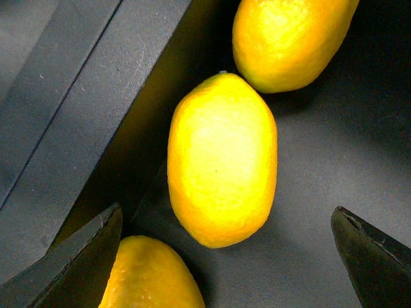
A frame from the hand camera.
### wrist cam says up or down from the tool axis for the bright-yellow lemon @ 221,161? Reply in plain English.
In the picture, up.

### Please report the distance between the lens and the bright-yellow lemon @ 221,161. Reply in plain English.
10.1 centimetres from the camera.

